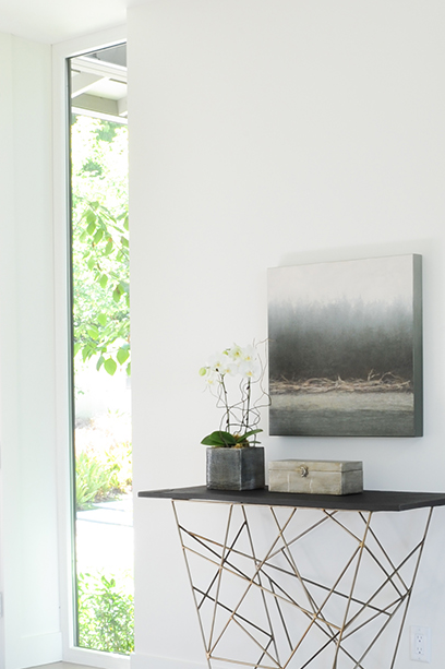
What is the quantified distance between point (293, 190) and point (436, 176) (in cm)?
58

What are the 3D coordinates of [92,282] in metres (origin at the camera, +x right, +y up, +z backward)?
(-0.57, 0.22, -5.36)

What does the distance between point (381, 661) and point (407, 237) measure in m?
1.44

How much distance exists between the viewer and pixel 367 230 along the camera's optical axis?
14.1 ft

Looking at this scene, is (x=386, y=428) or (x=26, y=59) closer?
(x=386, y=428)

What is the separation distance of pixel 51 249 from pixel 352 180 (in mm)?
1646

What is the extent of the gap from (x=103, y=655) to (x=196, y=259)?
176 centimetres

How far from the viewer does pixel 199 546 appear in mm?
4703

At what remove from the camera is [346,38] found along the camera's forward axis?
14.4 ft

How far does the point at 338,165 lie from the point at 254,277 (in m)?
0.52

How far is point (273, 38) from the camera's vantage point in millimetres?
4577

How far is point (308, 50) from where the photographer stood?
4.48 meters

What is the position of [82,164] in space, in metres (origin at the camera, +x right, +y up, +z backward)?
(-0.61, 0.74, -5.43)

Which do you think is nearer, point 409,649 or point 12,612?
point 409,649

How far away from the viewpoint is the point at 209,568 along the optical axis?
4659 mm

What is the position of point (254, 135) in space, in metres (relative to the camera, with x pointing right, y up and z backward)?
(0.11, 0.72, -4.62)

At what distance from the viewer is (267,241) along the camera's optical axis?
4571mm

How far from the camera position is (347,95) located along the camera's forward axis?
4.37 meters

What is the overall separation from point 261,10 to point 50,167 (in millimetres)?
1310

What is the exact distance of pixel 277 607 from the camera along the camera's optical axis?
4.42m

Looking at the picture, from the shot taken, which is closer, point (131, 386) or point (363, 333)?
point (363, 333)
